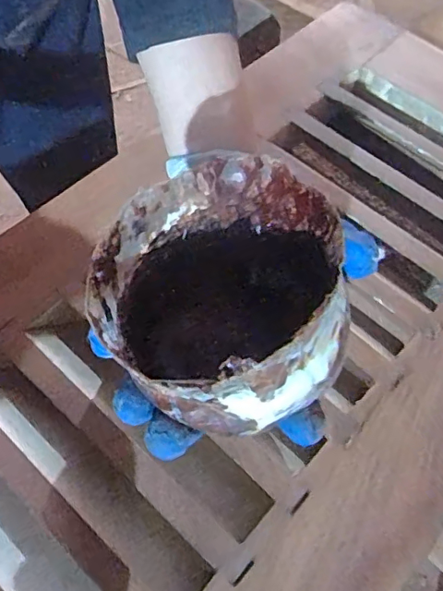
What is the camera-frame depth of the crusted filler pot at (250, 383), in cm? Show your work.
Edge pixels: (220, 151), (220, 435)
Physical span across the view ≈ 11.8 cm
Span in the image = 435 - 151 = 284 px
Focal length ≈ 520 px
Depth = focal length × physical span / span in the image = 520 × 11.8 / 284 = 21.6 cm
